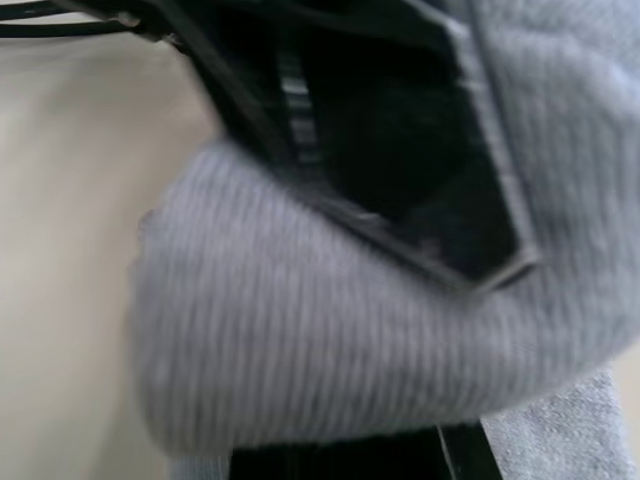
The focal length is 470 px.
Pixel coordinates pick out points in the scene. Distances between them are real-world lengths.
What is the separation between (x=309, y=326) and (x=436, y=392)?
1.8 centimetres

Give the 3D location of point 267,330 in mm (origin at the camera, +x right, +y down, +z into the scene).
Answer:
(-6, 10, 53)

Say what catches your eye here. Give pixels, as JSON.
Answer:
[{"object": "socks", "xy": [321, 355]}]

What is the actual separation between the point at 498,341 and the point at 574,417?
0.059 metres

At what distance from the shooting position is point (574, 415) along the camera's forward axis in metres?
0.099

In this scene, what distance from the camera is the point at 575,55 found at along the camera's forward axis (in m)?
0.053

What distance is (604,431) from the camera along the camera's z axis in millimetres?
98

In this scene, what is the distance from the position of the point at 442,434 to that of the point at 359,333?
0.019 meters

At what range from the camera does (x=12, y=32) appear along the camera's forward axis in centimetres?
21.4

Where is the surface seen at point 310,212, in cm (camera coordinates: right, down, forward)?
(-0.1, -0.3, 5.8)

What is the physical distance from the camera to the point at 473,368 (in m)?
0.056

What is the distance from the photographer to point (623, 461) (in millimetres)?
95

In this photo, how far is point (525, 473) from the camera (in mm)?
89

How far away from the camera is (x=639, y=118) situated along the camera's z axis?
0.176 ft
